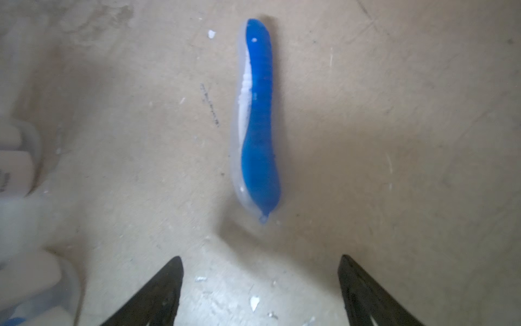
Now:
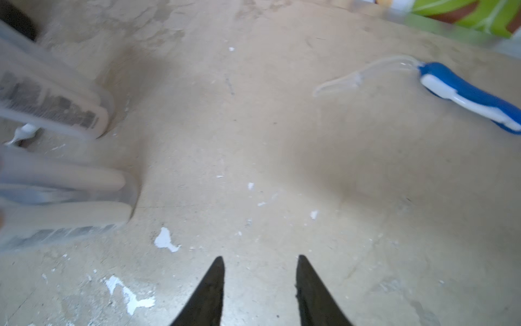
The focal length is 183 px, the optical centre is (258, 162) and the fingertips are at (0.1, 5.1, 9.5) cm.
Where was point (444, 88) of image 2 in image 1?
out of view
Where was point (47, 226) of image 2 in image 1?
out of view
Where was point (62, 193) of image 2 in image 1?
out of view
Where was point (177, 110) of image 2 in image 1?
[129, 154]
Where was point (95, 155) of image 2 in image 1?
[24, 223]
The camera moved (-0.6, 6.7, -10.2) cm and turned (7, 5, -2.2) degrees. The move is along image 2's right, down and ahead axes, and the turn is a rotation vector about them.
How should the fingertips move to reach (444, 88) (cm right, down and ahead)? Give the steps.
In image 1: out of view, so can't triangulate
Estimated depth ≈ 18.1 cm
Right of the camera ≈ 18.3 cm
Down from the camera ≈ -6.8 cm
Offset = (right, down, depth) − fingertips = (18.3, -6.8, 18.1) − (0.1, 5.1, 9.5) = (18.2, -11.9, 8.6) cm
Between the fingers? no
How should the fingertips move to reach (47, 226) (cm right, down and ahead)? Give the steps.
In image 1: out of view, so can't triangulate
Estimated depth ≈ 13.2 cm
Right of the camera ≈ -15.3 cm
Down from the camera ≈ 4.3 cm
Offset = (right, down, depth) − fingertips = (-15.3, 4.3, 13.2) − (0.1, 5.1, 9.5) = (-15.4, -0.8, 3.7) cm
Between the fingers? no
